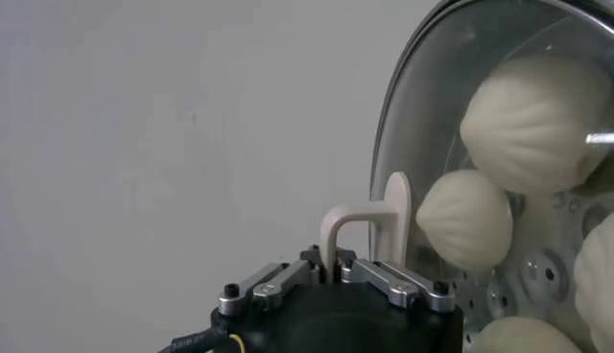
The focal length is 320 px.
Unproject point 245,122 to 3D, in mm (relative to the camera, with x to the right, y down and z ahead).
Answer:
(-102, -90, 496)

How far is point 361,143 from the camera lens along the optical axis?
50.6 cm

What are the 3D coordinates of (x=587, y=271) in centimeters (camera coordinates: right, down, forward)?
(10.4, 3.5, 11.7)

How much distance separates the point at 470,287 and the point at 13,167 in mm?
654

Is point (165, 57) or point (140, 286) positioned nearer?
point (165, 57)

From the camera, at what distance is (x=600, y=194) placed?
0.509 ft

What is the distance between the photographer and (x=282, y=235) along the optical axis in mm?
516

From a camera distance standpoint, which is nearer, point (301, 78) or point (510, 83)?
point (510, 83)

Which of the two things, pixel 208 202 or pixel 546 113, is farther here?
pixel 208 202

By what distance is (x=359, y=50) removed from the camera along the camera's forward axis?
49.2cm

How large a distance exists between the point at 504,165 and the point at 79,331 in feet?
2.16

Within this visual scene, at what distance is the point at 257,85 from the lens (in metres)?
0.49

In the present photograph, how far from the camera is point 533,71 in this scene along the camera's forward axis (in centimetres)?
15.2

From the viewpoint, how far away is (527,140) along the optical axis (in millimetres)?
152

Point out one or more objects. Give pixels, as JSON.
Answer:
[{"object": "handle", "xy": [363, 209]}, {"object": "glass cover", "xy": [413, 125]}]

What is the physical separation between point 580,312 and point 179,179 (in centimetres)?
49.5

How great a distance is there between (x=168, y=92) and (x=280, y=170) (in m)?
0.21

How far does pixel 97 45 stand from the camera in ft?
1.56
